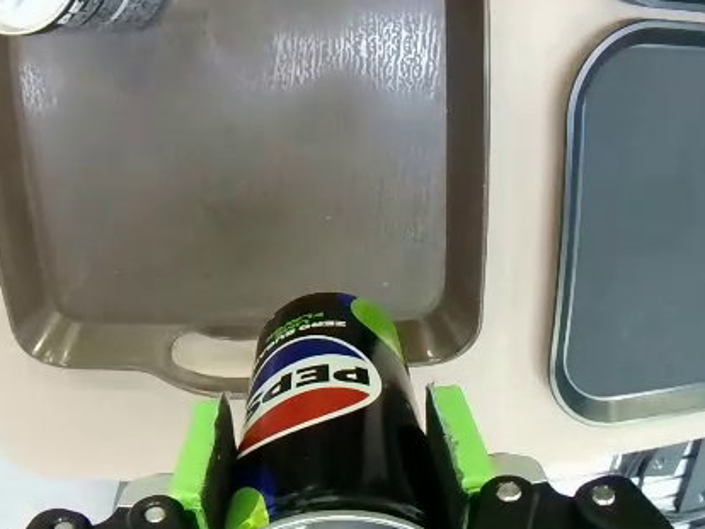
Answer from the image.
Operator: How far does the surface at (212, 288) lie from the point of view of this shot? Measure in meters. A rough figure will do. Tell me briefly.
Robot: It's 0.36 metres away.
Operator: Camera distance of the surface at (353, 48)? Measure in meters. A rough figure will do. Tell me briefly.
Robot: Somewhere near 0.31 metres.
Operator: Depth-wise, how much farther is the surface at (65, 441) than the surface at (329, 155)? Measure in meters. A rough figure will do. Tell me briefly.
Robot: Estimated 0.08 metres.
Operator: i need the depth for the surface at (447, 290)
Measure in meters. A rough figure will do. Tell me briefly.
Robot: Roughly 0.36 metres from the viewpoint.
